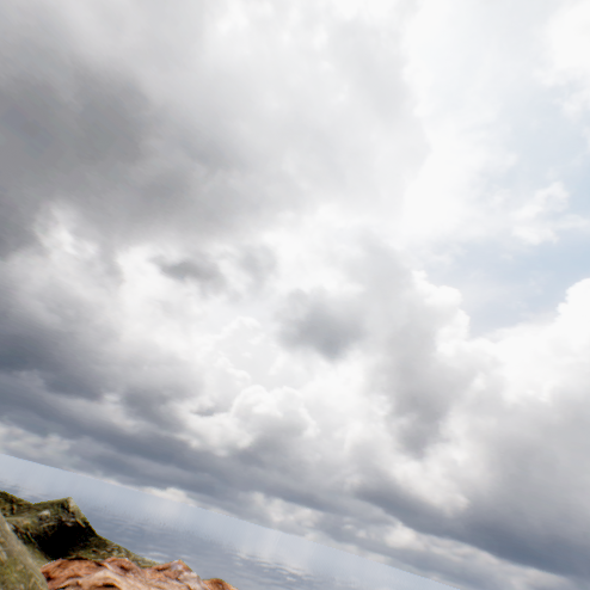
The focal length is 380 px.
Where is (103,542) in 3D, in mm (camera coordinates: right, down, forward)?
(-19239, 25069, 40289)

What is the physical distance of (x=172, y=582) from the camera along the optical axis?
31.9 metres

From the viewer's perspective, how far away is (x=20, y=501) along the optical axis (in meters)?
43.5

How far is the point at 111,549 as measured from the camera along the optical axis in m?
39.6

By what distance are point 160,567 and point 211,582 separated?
526 centimetres

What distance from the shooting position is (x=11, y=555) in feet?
76.8

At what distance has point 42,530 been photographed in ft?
126

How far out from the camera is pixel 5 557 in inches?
899

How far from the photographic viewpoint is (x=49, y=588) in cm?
2500

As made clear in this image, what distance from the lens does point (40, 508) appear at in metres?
41.5

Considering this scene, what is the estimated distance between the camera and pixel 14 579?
2238cm

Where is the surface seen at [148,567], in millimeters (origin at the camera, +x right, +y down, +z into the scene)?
(-12972, 24487, 35540)

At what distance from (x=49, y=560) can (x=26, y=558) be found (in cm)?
1219

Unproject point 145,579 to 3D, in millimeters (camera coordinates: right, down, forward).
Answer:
(-11303, 21735, 30247)

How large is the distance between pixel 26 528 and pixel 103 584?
17.9m
